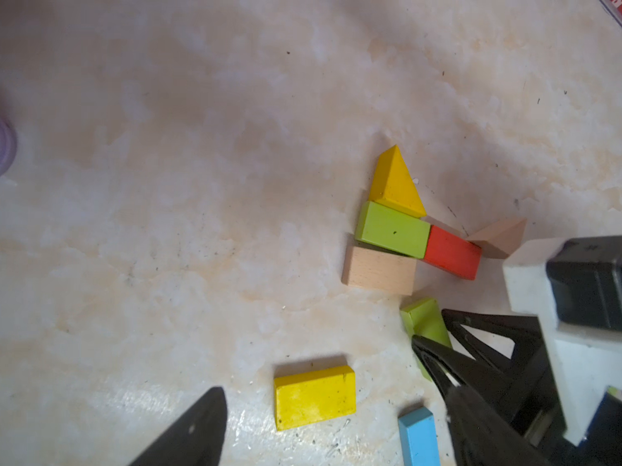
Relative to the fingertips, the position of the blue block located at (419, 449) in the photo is lower.
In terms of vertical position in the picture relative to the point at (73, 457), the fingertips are further up.
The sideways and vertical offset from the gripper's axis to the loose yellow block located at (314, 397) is 16 mm left and 96 mm down.
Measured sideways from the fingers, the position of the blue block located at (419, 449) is 69 mm right.
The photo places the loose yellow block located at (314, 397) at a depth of 203 mm.
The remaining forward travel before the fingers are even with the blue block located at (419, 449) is 75 mm.
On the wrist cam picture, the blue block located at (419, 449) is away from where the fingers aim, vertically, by 161 mm down.
